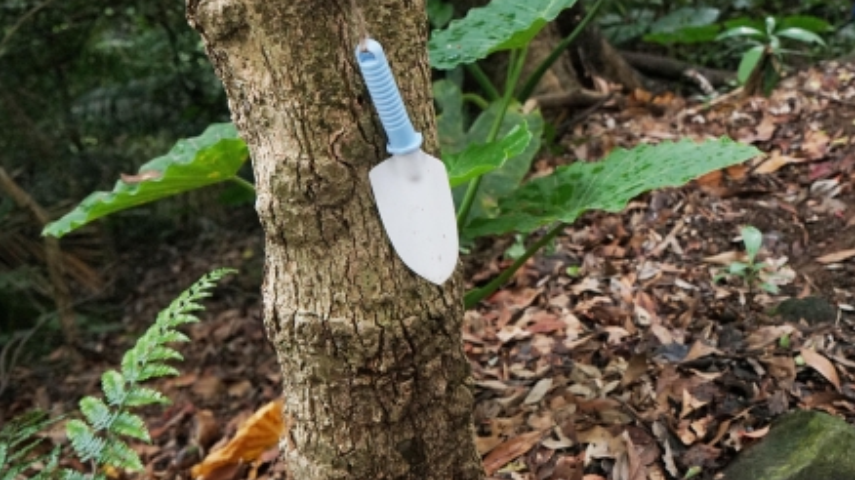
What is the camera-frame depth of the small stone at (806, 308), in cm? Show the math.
Edge pixels: (774, 310), (838, 310)
Actual size across the line of sight ≈ 15.1 cm
Apparent size = 838 − 774 = 64 px
Focal length ≈ 850 px
Depth = focal length × actual size / apparent size = 850 × 15.1 / 64 = 200.5 cm
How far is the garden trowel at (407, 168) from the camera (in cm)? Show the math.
Edge pixels: (370, 38), (439, 286)
Actual size across the line of sight ≈ 32.7 cm
Apparent size = √((439 − 370)² + (286 − 38)²) = 257 px
Depth = focal length × actual size / apparent size = 850 × 32.7 / 257 = 108.2 cm
